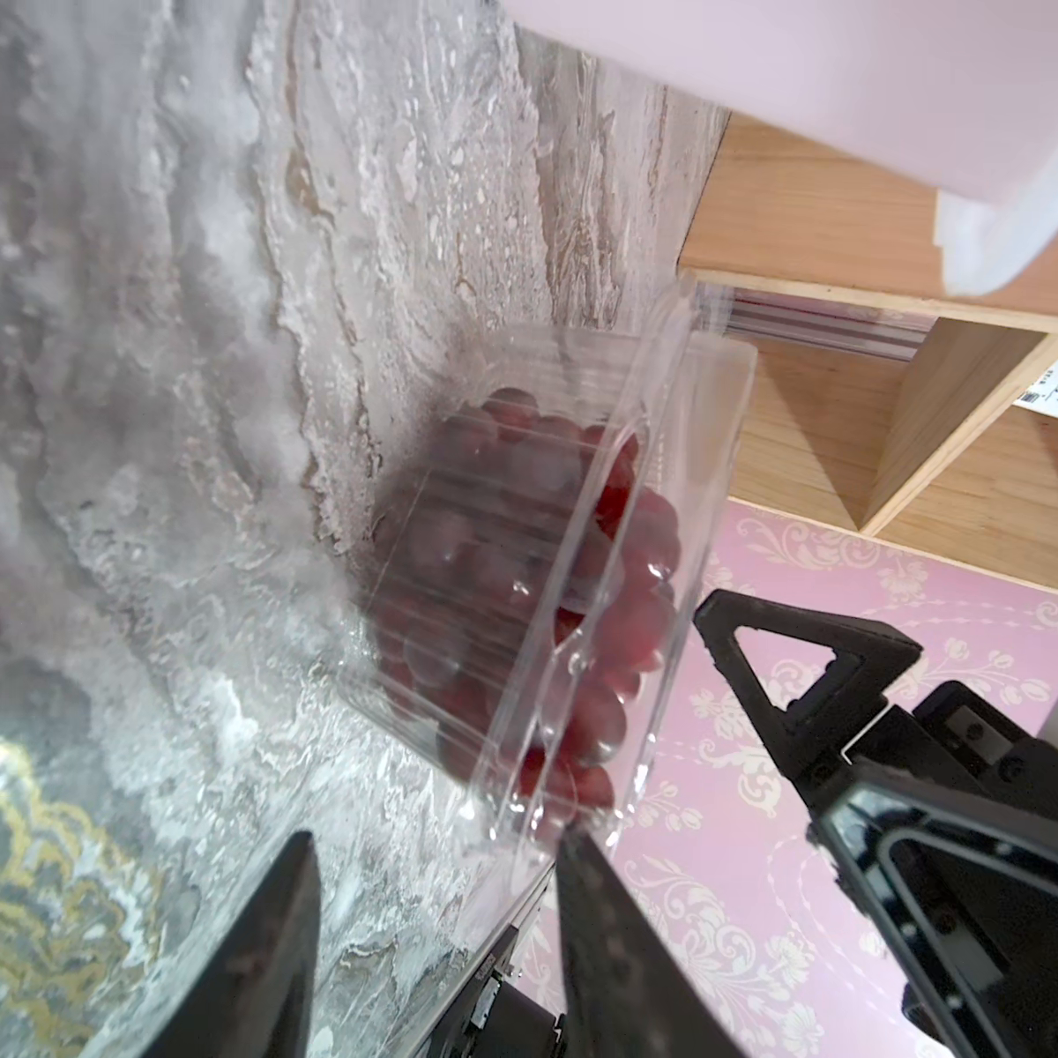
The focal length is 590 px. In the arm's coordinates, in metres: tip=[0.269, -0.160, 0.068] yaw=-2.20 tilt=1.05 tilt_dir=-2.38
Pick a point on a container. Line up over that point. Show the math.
Container: at (991, 97)
Going straight down, the gripper lands at: (198, 703)
Offset right in the image ≈ 0.073 m
Offset up in the image ≈ 0.093 m
Image right, in the arm's axes = (cos(yaw), sin(yaw)) = (cos(-2.20), sin(-2.20)) = (-0.589, -0.808)
Image up, in the arm's axes = (-sin(yaw), cos(yaw)) = (0.808, -0.589)
Move = offset right × image right + offset up × image up = 0.073 × (-0.589, -0.808) + 0.093 × (0.808, -0.589) = (0.032, -0.114) m
Goal = tip + move = (0.269, -0.160) + (0.032, -0.114) = (0.301, -0.274) m
Length of the move = √(0.032² + (-0.114)²) = 0.118 m
Lined up to begin with (within 0.02 m)? 0.118 ≥ 0.02, so no
